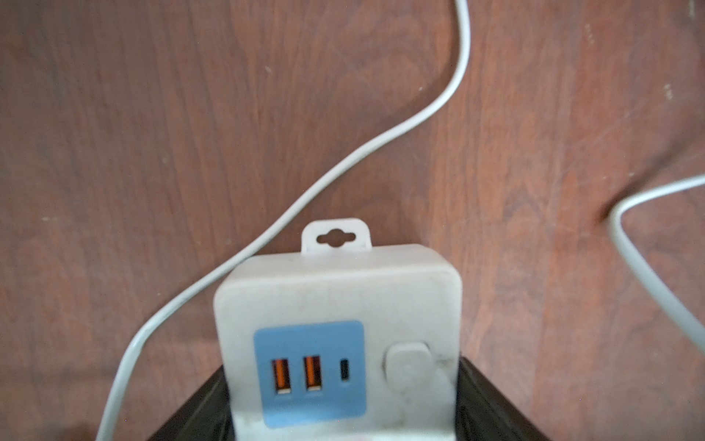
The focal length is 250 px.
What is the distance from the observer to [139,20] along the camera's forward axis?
7.9 centimetres

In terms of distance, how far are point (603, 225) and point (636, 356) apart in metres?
0.070

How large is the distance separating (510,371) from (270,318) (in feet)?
0.381

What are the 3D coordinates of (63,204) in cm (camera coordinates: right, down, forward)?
(-10.2, -0.6, 8.8)

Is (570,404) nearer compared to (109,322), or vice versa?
(109,322)

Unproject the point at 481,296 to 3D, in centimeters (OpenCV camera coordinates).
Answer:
(5.8, 3.0, 10.8)

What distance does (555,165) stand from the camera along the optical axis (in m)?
0.099

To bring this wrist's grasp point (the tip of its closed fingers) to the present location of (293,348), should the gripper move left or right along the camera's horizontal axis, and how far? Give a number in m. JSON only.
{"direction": "left", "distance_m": 0.018}

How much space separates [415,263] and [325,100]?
6.1cm

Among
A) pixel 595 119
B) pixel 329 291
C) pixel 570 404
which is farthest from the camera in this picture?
pixel 570 404

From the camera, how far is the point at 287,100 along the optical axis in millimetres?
87

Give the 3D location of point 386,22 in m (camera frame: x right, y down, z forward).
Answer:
(0.012, -0.064, 0.084)

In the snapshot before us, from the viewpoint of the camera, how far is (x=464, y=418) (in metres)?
0.083

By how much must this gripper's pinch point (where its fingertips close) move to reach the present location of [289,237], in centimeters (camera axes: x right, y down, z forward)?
(-2.3, -4.5, 0.1)

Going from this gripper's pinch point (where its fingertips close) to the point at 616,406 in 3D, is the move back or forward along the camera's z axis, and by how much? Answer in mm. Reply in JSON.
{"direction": "forward", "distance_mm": 31}

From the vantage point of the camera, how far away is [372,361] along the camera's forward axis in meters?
0.080

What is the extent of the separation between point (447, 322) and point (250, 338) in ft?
0.204

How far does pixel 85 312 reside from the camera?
96 mm

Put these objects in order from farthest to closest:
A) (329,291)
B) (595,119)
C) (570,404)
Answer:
(570,404) > (595,119) > (329,291)

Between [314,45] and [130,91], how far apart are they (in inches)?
2.49

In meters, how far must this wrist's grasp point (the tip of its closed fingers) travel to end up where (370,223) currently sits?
0.050

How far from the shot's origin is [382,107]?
0.090m

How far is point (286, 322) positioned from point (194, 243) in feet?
0.159

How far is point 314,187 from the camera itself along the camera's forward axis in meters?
0.092

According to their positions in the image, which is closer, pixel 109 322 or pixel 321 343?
pixel 321 343

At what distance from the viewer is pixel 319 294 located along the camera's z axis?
74 mm

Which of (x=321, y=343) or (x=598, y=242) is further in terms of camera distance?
(x=598, y=242)
